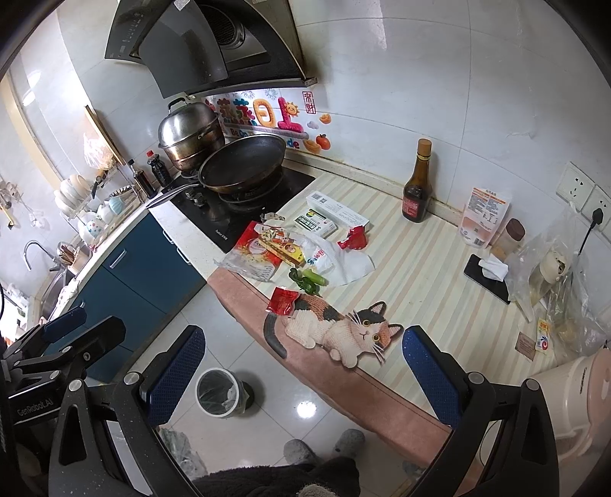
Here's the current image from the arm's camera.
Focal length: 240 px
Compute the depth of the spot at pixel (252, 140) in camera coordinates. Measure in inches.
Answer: About 31.2 inches
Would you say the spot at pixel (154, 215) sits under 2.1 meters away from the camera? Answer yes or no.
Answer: Yes
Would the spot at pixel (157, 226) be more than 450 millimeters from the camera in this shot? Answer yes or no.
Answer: Yes
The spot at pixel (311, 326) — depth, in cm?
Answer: About 49.8 centimeters
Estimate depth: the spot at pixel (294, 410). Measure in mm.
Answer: About 1027 millimeters
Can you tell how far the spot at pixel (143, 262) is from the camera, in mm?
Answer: About 1096 millimeters
